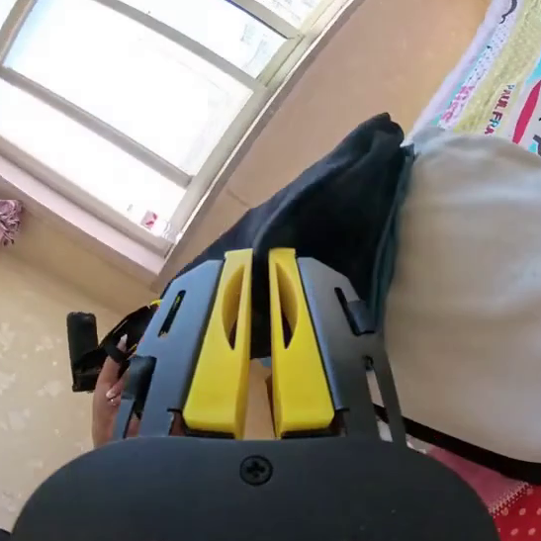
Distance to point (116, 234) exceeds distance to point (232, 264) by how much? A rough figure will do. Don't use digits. One hundred seven centimetres
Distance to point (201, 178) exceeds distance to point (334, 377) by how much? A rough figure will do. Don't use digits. One hundred eight centimetres
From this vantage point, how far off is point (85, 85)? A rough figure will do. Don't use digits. Ninety-three centimetres
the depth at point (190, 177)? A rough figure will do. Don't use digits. One hundred nineteen centimetres
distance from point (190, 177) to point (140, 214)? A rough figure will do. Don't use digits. Thirty centimetres
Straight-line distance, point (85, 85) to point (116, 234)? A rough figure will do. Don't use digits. Seventy-five centimetres
